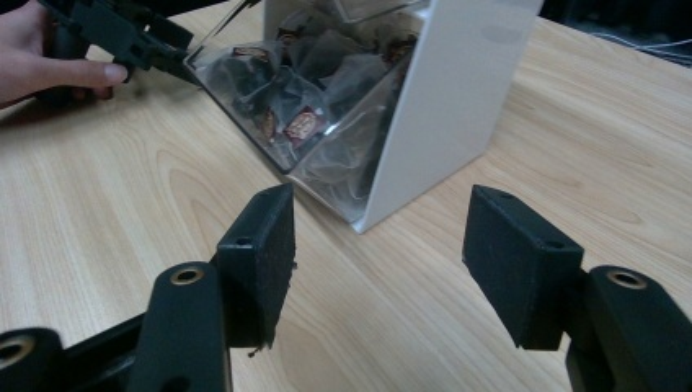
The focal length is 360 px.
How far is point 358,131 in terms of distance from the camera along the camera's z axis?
0.177 meters

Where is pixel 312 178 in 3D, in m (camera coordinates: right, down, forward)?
(-0.017, -0.009, 0.186)

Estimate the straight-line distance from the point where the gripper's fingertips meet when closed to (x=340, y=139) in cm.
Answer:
7.0

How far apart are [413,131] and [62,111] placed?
32.5 cm

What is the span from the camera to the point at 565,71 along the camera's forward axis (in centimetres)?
36.3

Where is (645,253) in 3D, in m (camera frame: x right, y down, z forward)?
(0.186, 0.036, 0.218)

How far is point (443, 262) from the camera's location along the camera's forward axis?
0.705 ft

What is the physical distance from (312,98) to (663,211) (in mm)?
248

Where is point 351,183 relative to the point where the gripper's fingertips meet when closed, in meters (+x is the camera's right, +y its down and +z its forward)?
(-0.005, -0.013, 0.091)

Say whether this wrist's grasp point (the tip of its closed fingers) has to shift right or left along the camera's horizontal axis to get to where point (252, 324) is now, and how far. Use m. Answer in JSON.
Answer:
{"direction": "left", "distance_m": 0.028}

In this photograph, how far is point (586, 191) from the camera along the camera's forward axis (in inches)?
9.91

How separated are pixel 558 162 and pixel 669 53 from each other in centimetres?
192.0

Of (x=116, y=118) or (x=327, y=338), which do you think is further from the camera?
(x=116, y=118)

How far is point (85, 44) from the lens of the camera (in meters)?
0.305

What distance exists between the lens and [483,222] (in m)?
0.093

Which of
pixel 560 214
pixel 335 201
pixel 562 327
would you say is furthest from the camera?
pixel 560 214

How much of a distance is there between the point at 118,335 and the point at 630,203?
11.85 inches

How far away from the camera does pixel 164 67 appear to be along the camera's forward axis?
296 mm

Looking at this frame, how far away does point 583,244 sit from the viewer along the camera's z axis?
0.730 ft

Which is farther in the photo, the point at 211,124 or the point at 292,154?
the point at 211,124

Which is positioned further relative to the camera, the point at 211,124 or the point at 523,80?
the point at 523,80

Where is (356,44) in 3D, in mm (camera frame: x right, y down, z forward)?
(6, -81, 191)

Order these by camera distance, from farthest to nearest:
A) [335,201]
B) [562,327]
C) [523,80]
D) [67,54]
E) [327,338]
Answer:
1. [523,80]
2. [67,54]
3. [335,201]
4. [327,338]
5. [562,327]

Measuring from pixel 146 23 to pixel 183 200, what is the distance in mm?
217

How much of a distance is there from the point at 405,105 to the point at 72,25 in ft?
0.888

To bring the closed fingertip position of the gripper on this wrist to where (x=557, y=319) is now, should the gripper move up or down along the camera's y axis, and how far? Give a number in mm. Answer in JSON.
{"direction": "down", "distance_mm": 19}

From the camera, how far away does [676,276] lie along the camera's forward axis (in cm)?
20.7
